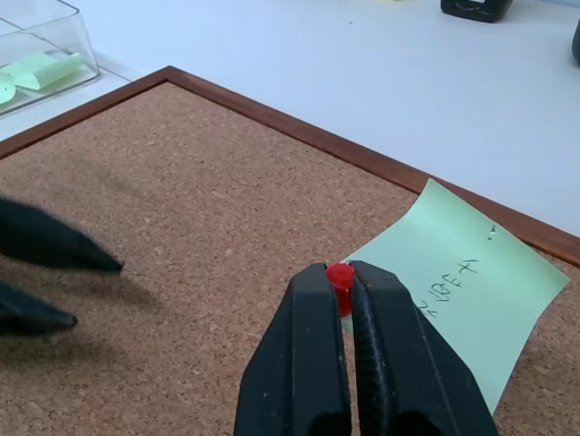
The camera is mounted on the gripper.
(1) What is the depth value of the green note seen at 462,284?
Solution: approximately 14.2 cm
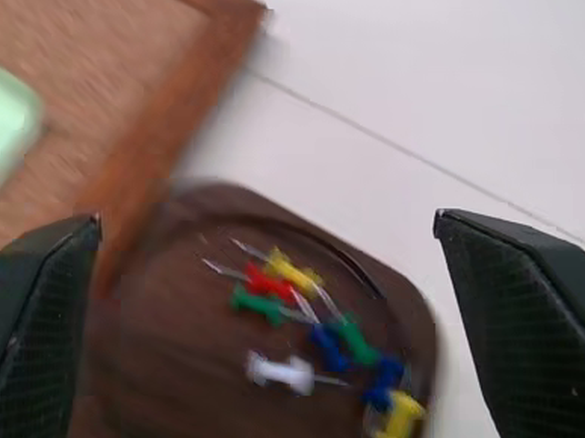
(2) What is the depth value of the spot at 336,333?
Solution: approximately 16.6 cm
